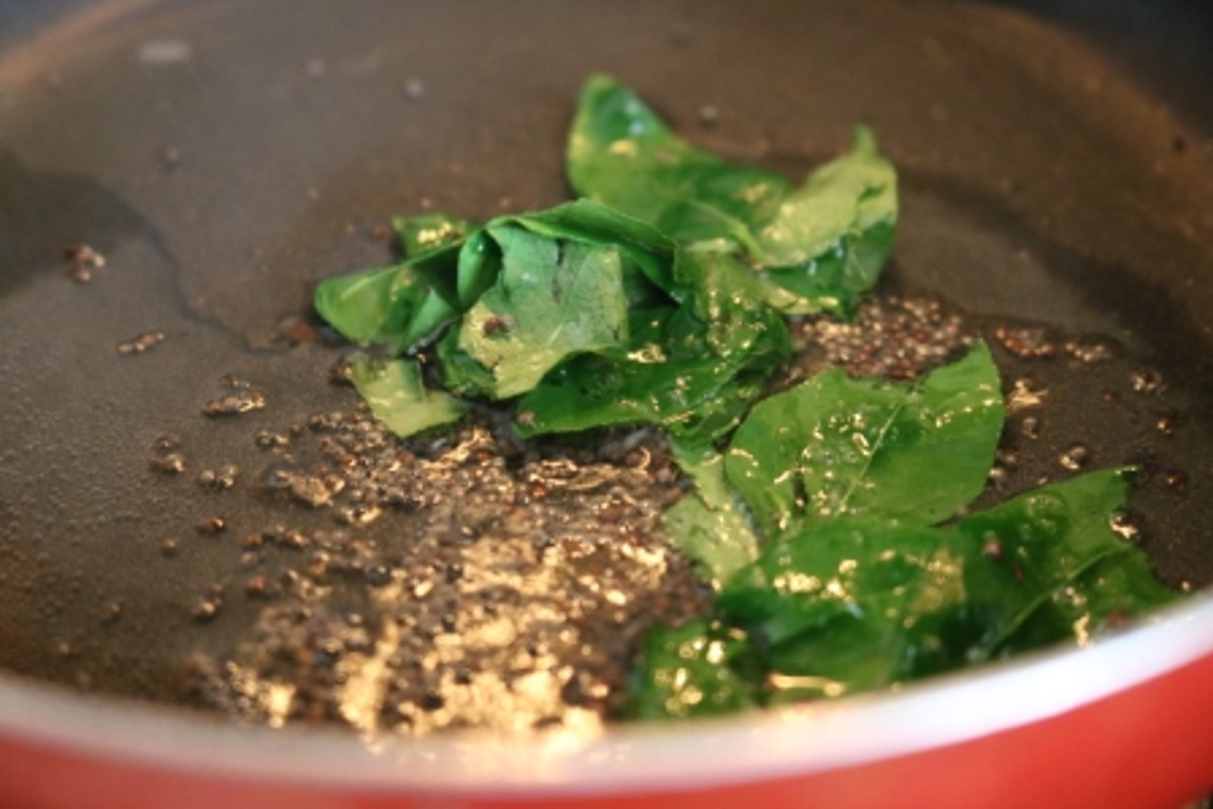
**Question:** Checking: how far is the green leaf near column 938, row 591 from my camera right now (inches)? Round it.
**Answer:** about 9 inches

